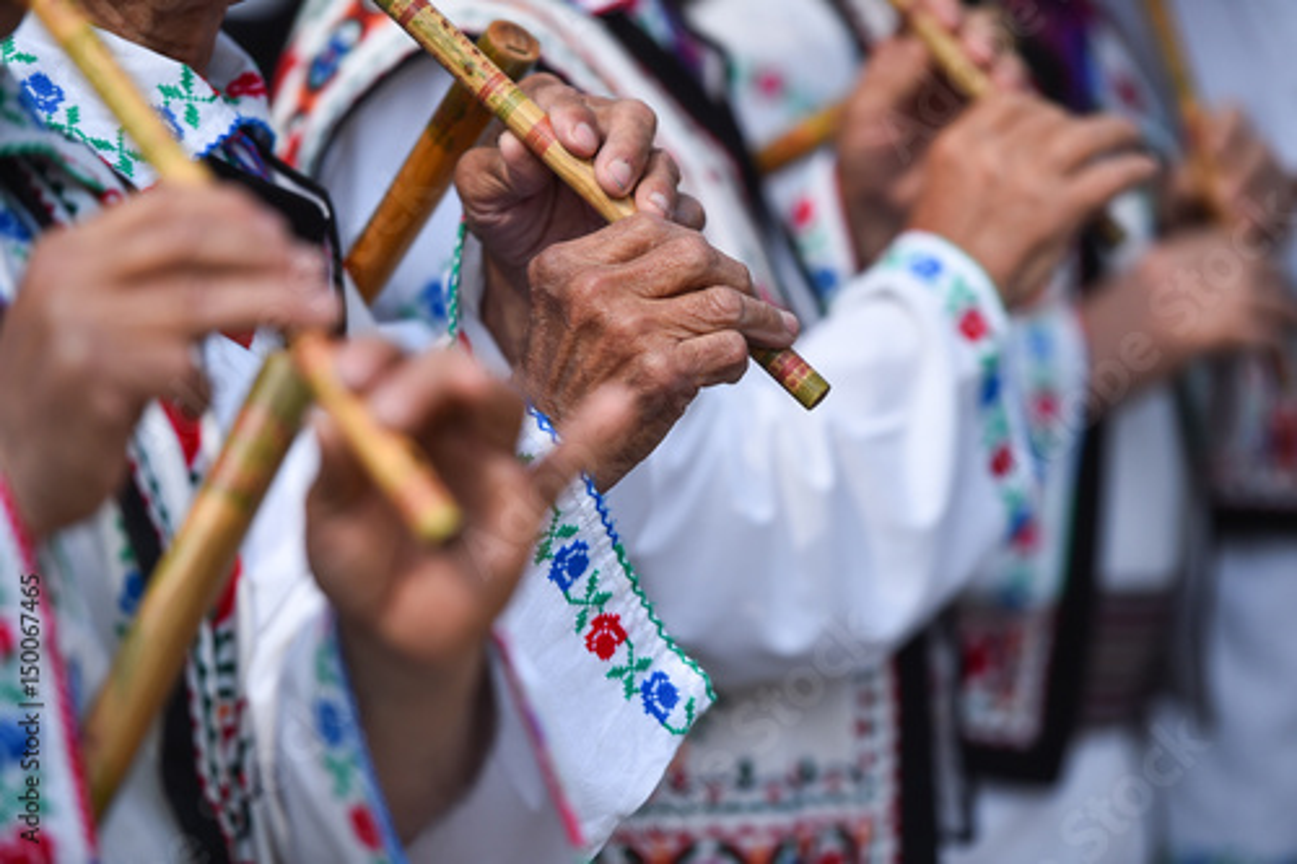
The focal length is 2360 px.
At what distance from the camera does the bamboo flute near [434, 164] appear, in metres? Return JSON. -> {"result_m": 0.994}
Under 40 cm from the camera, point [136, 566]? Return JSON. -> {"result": false}
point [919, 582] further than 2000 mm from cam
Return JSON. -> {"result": false}
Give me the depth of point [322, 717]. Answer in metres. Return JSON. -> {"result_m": 0.822}
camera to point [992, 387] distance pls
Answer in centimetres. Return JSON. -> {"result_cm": 122.9}
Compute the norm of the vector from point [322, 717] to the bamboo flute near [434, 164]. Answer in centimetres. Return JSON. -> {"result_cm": 27.4}
